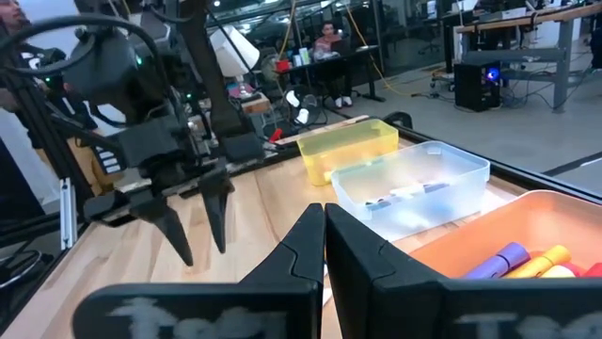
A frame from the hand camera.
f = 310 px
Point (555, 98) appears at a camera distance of 2.73 meters.
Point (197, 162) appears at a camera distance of 0.31 meters.
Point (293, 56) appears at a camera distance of 4.10 meters.
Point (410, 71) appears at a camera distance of 4.85 meters.
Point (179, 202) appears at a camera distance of 0.67 meters.
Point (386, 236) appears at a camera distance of 0.38 meters.
